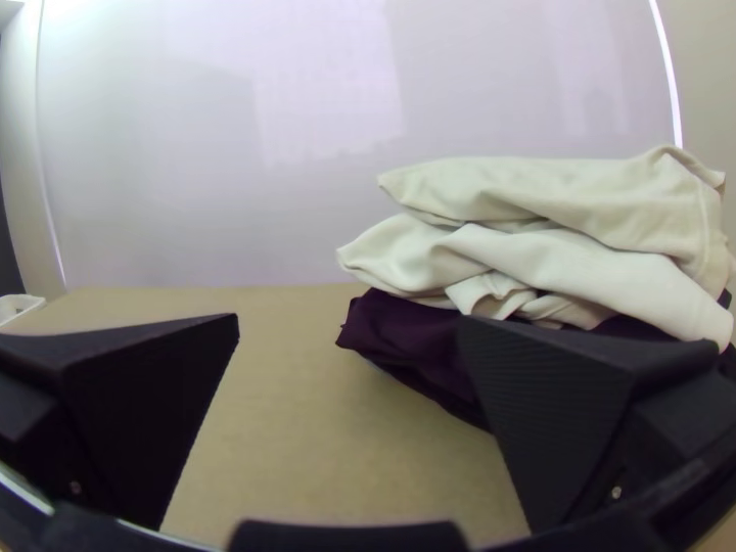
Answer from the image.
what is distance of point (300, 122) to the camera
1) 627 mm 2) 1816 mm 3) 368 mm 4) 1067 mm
1
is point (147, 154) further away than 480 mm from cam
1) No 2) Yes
2
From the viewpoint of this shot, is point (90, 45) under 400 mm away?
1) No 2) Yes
1
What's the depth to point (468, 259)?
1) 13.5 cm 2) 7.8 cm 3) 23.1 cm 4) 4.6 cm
3
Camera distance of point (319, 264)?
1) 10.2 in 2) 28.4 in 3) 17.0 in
2
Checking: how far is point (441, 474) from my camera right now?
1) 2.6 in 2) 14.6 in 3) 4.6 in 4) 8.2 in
4
